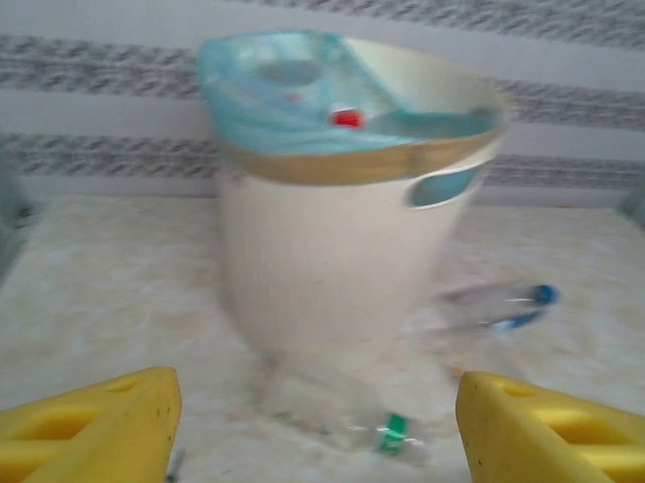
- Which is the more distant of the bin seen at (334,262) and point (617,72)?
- Point (617,72).
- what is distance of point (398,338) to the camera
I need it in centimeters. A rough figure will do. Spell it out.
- Fifty centimetres.
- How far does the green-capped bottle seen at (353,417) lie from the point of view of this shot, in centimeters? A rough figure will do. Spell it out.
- Thirty-six centimetres.
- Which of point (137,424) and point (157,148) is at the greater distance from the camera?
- Point (157,148).
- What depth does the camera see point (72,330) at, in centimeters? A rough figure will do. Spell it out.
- Forty-five centimetres.
